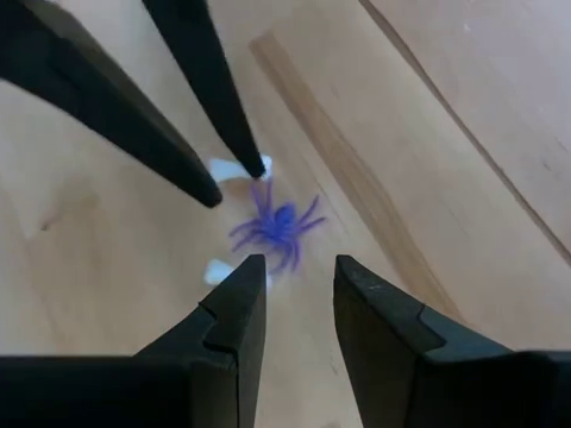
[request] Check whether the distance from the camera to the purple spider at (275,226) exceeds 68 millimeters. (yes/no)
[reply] yes
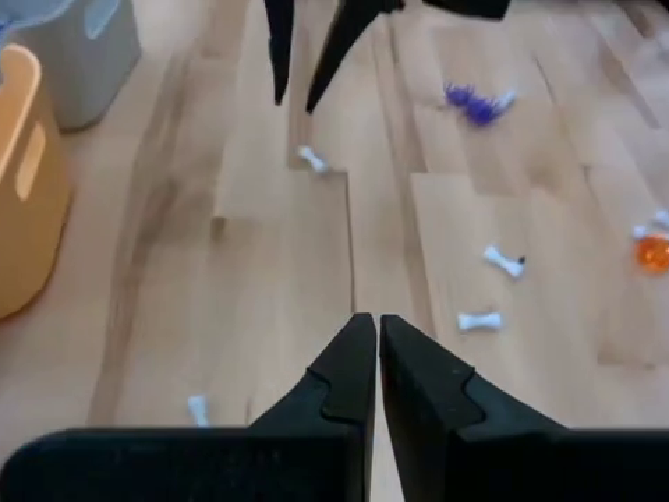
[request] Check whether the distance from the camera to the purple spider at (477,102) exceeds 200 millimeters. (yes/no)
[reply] yes
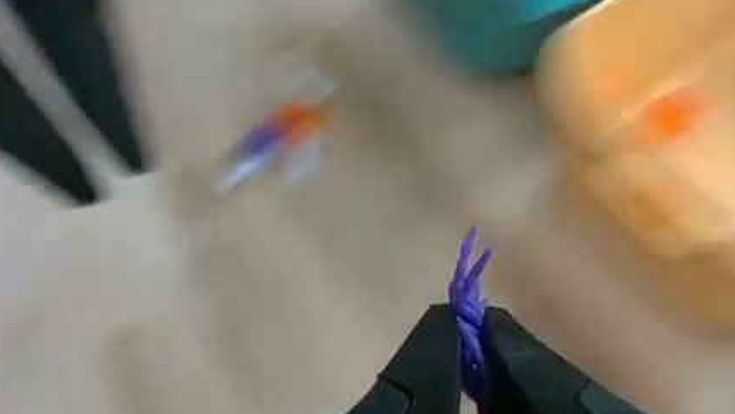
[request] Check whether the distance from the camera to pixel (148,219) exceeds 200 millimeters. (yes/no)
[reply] yes
